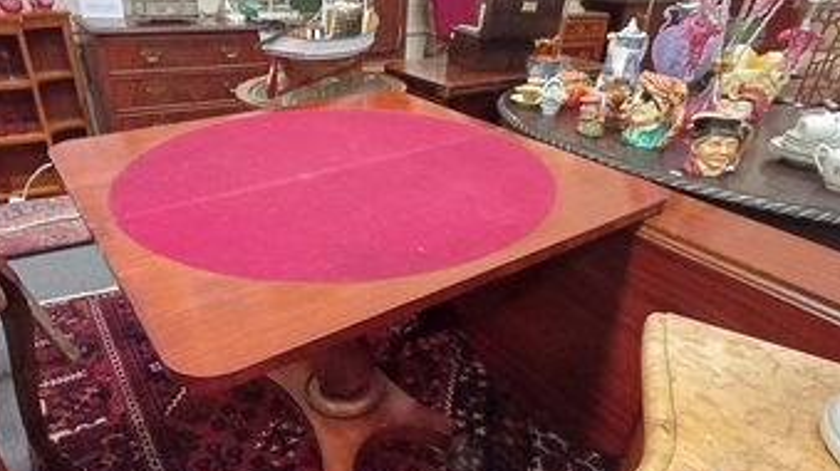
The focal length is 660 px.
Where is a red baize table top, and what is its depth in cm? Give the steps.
Pixel: (308, 226)
Edges: (95, 241), (665, 192)
Size in pixels = sqrt((665 - 95)^2 + (241 - 192)^2) = 572 px
Physical size ≈ 83.8 cm
Distance = focal length * physical size / size in pixels = 660 * 83.8 / 572 = 96.7 cm
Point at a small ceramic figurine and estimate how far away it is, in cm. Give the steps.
Pixel: (652, 110)
Edges: (635, 147), (672, 78)
Size in pixels = sqrt((672 - 635)^2 + (147 - 78)^2) = 78 px
Physical size ≈ 16.5 cm
Distance = focal length * physical size / size in pixels = 660 * 16.5 / 78 = 139.6 cm
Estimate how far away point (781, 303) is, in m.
0.977
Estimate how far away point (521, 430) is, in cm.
147.4
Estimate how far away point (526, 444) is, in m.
1.439
